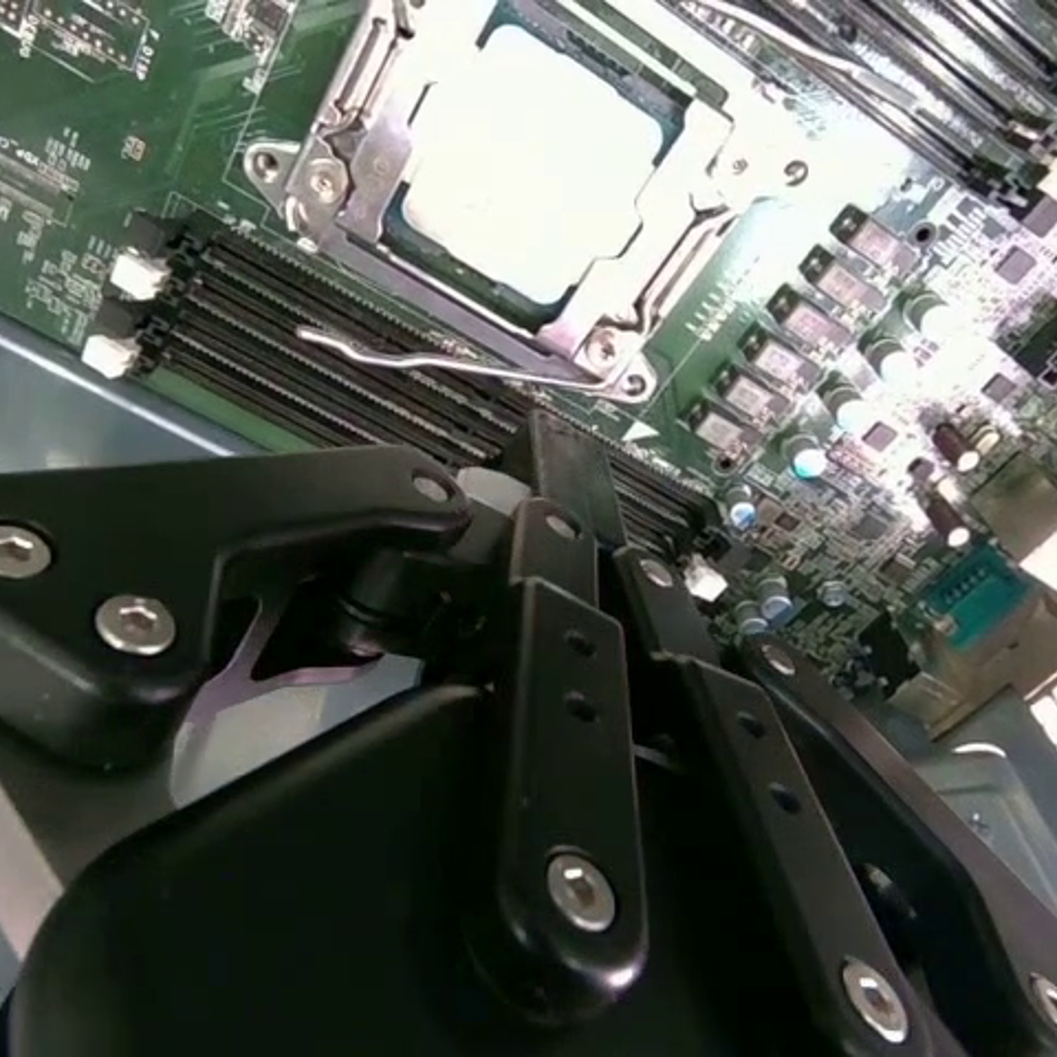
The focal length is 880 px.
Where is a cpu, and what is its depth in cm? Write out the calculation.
Pixel: (525, 179)
Opposite edges: (464, 262), (598, 79)
Size in pixels = sqrt((598 - 464)**2 + (262 - 79)**2) = 227 px
Real size ~ 4.4 cm
Depth = focal length * real size / size in pixels = 880 * 4.4 / 227 = 17.1 cm
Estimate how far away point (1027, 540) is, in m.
0.199
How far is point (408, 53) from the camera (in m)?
0.165
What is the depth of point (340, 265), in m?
0.193
